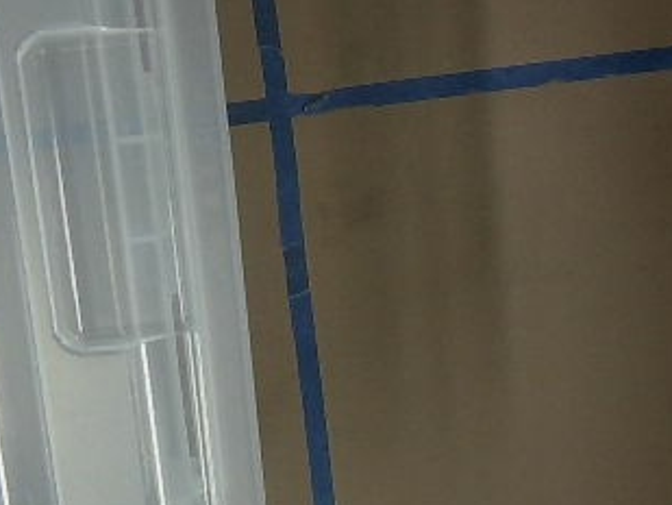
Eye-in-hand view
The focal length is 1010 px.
| camera depth of the surface at x=342, y=460 (inches) | 18.7 |
| the surface at x=275, y=297 z-depth (inches) | 18.2 |
| the surface at x=610, y=382 camera range (inches) | 18.9 |
| depth to the surface at x=520, y=227 (inches) | 18.3 |
